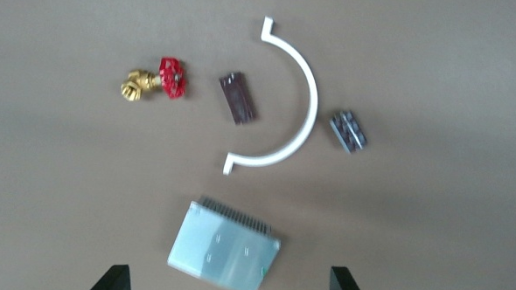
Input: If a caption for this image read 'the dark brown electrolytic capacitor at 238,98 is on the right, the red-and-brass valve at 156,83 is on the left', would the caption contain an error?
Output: No
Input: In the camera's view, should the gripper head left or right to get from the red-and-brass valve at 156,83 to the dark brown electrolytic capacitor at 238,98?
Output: Right
